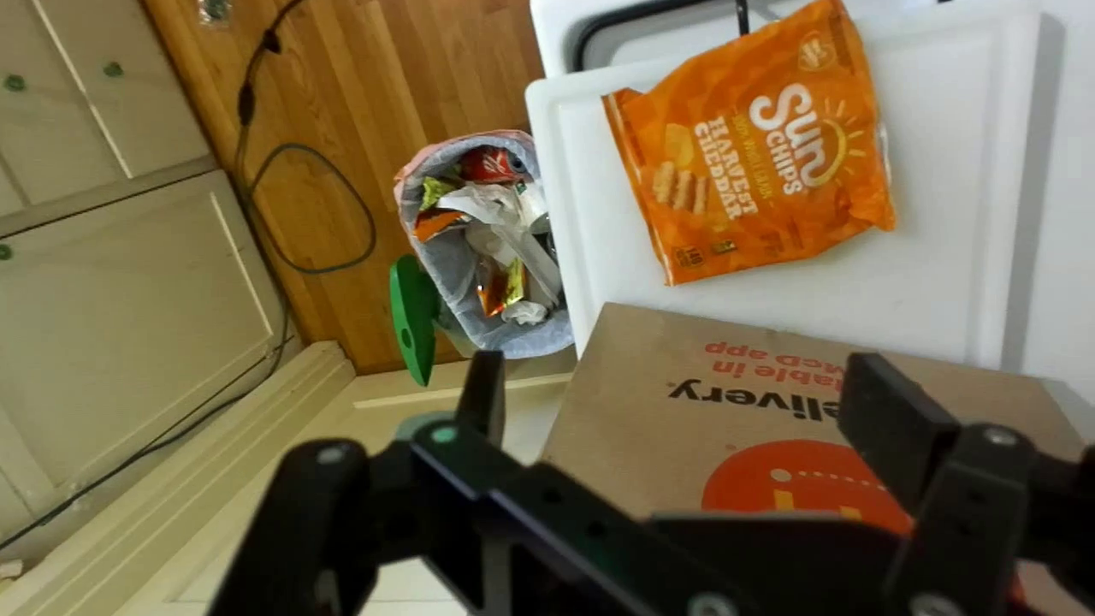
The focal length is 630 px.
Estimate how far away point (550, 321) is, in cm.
107.0
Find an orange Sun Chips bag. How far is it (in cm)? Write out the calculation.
Pixel: (750, 139)
Opposite edges: (723, 46), (795, 259)
Size in pixels = sqrt((795 - 723)**2 + (259 - 46)**2) = 225 px
Actual size ~ 13.6 cm
Depth = focal length * actual size / size in pixels = 630 * 13.6 / 225 = 38.1 cm
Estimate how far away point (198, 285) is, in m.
1.557
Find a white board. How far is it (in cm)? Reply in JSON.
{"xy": [902, 292], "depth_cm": 40.7}
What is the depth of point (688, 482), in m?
0.294
